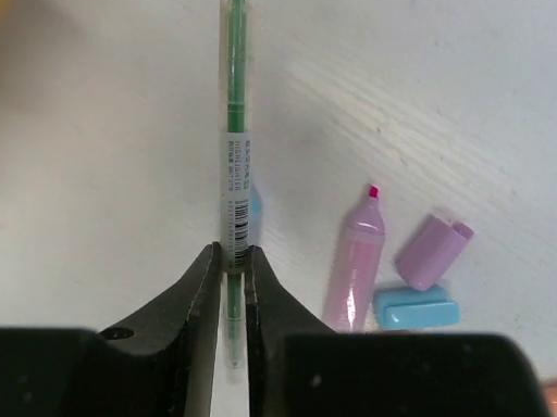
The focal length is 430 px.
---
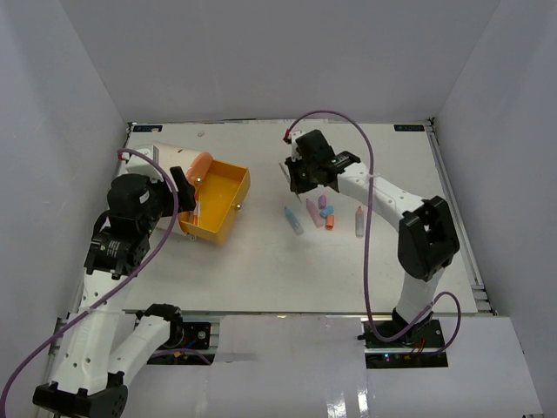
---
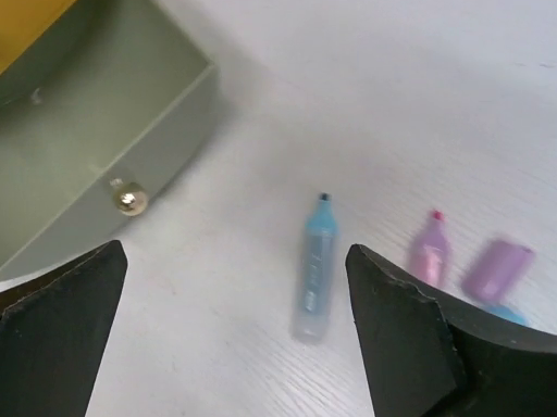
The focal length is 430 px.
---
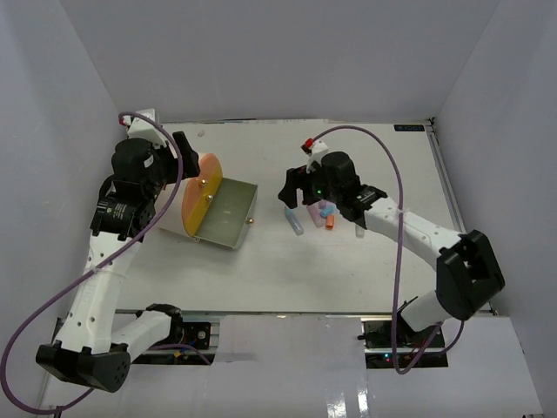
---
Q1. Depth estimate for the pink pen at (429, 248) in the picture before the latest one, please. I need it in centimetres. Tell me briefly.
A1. Its depth is about 28.5 centimetres.

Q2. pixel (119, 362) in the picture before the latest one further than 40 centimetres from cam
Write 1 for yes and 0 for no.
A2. 0

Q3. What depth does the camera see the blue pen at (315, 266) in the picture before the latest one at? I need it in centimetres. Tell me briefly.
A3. 29.9 centimetres, roughly.

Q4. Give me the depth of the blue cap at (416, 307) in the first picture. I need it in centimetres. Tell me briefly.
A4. Looks like 25.3 centimetres.

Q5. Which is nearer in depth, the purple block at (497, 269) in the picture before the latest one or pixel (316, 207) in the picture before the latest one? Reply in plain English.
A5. The purple block at (497, 269) in the picture before the latest one.

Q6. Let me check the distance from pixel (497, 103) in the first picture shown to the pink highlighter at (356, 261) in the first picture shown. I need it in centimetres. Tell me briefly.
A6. I get 11.8 centimetres.

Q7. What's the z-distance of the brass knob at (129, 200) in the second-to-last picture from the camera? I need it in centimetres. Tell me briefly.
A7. About 28.9 centimetres.

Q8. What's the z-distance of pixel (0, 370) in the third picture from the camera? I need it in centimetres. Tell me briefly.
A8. Around 7.5 centimetres.

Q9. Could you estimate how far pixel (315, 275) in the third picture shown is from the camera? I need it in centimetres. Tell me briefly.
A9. I'd say 29.7 centimetres.

